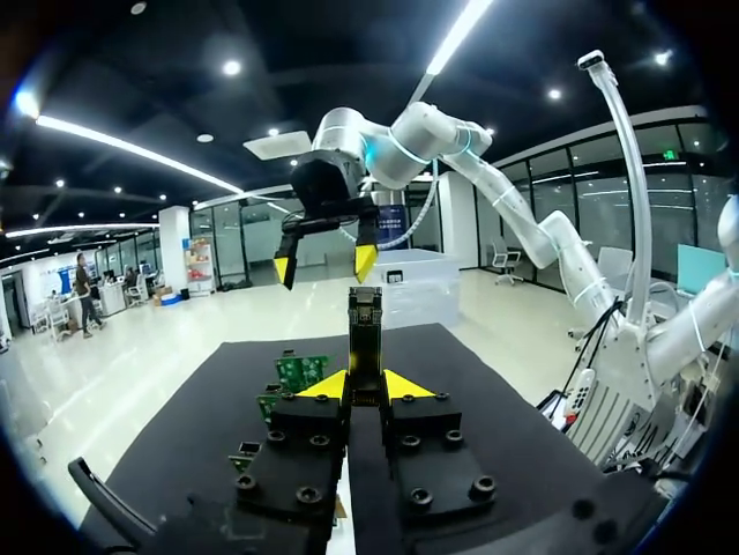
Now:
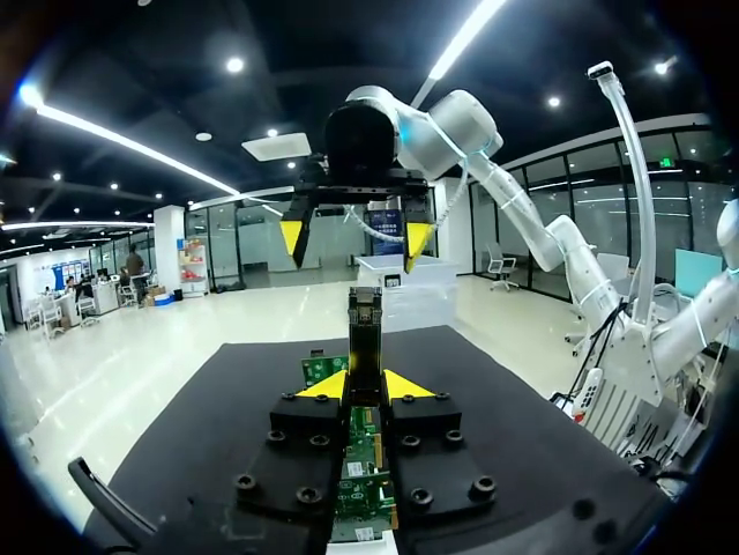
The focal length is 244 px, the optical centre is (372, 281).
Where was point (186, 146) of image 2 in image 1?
[187, 147]
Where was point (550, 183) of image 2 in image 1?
[553, 176]
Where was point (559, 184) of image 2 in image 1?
[562, 177]
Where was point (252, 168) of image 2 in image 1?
[255, 167]
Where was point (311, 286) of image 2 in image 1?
[317, 282]
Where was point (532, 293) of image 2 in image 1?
[537, 286]
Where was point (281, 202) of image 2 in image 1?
[285, 200]
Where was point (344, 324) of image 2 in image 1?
[346, 322]
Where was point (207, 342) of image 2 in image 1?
[214, 340]
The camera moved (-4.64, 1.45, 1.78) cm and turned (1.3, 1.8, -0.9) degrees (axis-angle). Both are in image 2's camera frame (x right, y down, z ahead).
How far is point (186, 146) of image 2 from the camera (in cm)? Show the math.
In image 1: (187, 147)
Lens distortion: too large to triangulate
Depth: about 238.2 cm
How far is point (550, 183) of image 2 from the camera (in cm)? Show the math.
In image 1: (553, 176)
Lens distortion: too large to triangulate
Depth: about 306.5 cm
